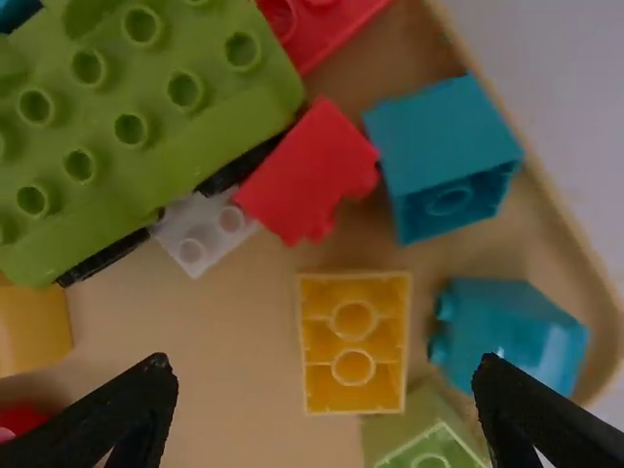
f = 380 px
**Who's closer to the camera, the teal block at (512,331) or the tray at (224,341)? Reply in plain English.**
Weighing the teal block at (512,331) against the tray at (224,341) for camera distance, the nearer is the teal block.

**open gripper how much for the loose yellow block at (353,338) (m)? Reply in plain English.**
Width-wise, the loose yellow block at (353,338) comes in at 0.031 m.

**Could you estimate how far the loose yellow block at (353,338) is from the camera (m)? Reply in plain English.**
Looking through the camera, the loose yellow block at (353,338) is about 0.114 m away.

